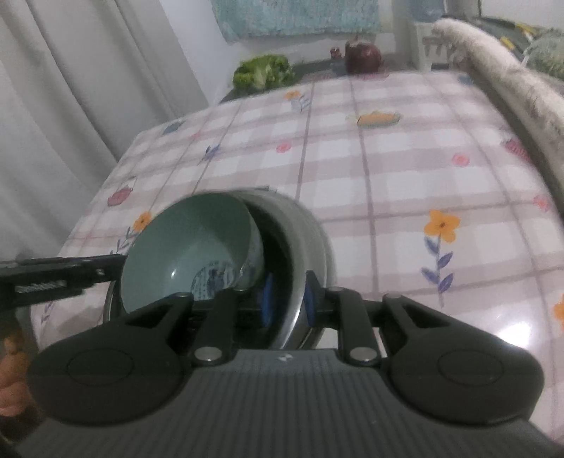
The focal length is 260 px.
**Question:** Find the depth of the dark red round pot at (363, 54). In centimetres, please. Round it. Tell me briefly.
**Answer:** The dark red round pot at (363, 54) appears at a camera distance of 52 centimeters.

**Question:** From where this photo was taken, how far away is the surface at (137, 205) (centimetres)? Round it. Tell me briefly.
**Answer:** The range from the camera to the surface at (137, 205) is 37 centimeters.

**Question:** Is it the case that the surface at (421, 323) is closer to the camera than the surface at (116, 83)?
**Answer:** Yes.

